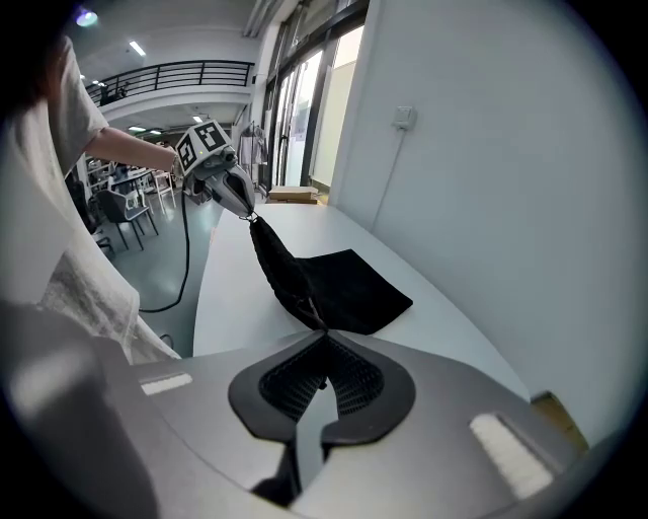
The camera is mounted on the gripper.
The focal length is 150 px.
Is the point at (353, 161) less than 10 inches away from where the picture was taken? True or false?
False.
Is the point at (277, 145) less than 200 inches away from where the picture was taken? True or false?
True.
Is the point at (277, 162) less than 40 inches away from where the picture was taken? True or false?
False.
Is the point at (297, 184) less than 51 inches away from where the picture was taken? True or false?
False.
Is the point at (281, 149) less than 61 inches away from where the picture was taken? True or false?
False.
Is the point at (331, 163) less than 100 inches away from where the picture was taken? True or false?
True.
